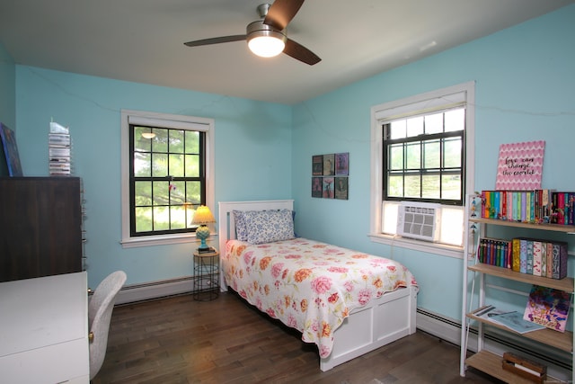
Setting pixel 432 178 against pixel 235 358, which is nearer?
pixel 235 358

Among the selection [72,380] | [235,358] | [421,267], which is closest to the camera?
[72,380]

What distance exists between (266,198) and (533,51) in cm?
331

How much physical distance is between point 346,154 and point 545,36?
6.59ft

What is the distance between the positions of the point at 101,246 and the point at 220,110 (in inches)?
85.5

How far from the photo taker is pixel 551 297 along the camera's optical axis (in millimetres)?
2055

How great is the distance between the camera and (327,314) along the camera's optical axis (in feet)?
7.41

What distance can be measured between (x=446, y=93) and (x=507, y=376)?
84.6 inches

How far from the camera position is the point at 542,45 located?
2.18m

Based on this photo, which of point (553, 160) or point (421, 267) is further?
point (421, 267)

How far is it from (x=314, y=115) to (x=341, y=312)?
108 inches

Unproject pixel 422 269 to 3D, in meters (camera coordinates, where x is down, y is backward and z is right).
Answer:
(0.72, -2.95, 1.27)

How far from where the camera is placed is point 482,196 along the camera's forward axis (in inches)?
88.3

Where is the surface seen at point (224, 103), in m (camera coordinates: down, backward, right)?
(-1.18, -4.20, -0.85)

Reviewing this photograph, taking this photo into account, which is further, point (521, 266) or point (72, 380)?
point (521, 266)

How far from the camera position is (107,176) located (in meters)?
3.50

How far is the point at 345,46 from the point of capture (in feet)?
8.65

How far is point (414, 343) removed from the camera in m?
2.69

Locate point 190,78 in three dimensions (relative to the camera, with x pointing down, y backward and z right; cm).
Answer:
(-126, -350, -108)

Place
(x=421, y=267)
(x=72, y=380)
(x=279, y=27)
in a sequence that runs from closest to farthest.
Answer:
(x=72, y=380) < (x=279, y=27) < (x=421, y=267)

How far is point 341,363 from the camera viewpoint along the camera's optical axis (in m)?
2.39

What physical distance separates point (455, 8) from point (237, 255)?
9.75 ft

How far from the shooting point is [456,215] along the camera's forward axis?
280 cm
